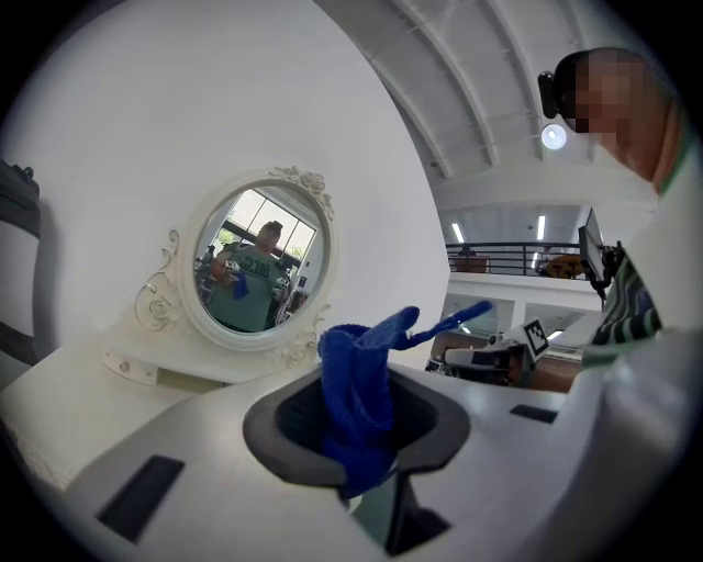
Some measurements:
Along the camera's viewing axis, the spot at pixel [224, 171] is 39.6cm out.
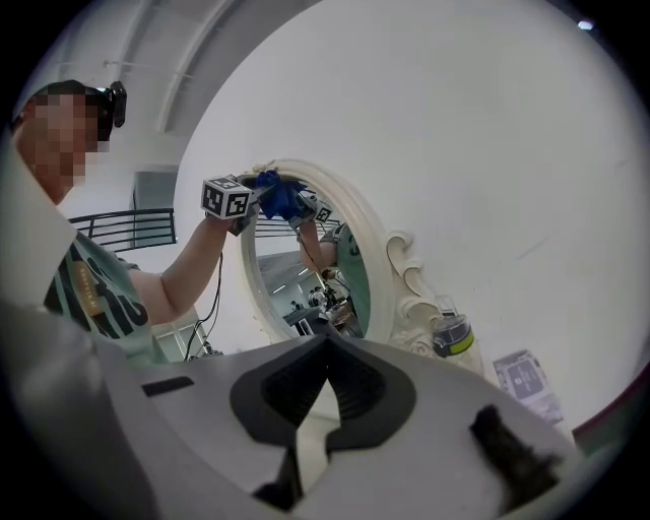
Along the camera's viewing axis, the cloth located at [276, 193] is 38.7cm out.
